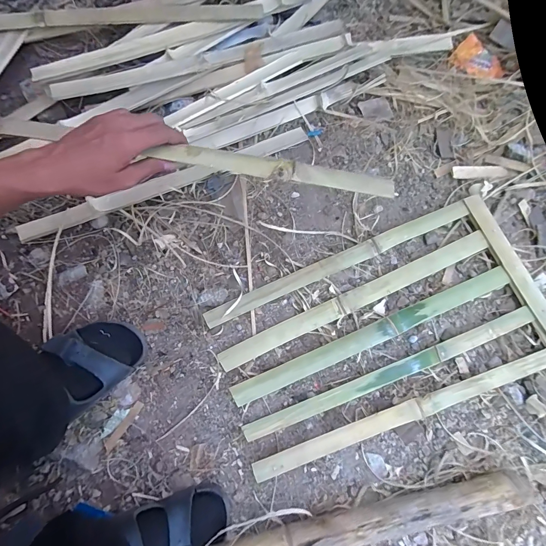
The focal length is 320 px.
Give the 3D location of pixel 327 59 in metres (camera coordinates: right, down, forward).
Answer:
(0.093, -0.366, 0.550)

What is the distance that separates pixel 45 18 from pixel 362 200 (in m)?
0.609

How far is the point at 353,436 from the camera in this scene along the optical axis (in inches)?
17.72

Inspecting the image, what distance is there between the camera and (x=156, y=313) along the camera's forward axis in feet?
1.663

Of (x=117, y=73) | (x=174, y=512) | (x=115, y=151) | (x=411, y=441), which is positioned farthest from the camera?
(x=117, y=73)

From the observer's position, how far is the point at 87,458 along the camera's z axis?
45.7 centimetres

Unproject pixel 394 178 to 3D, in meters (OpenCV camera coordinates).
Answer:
(0.214, -0.166, 0.566)

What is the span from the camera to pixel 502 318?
492mm

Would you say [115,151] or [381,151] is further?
[381,151]

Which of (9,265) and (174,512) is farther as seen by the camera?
(9,265)

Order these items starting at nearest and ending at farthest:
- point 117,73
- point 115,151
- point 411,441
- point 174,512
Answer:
point 115,151 < point 174,512 < point 411,441 < point 117,73

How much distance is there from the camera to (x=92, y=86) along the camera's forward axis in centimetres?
52.4

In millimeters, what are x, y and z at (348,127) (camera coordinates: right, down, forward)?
(136, -262, 581)

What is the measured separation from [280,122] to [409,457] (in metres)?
0.576

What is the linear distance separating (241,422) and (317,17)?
2.375 ft

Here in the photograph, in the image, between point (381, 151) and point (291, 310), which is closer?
point (291, 310)

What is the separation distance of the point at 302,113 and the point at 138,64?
0.289 m

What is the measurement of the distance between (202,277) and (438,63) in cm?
58.6

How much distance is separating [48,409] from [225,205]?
1.252 ft

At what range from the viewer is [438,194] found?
0.566 meters

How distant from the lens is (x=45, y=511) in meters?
0.450

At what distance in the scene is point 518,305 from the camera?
1.673 feet

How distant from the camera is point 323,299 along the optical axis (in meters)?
0.521
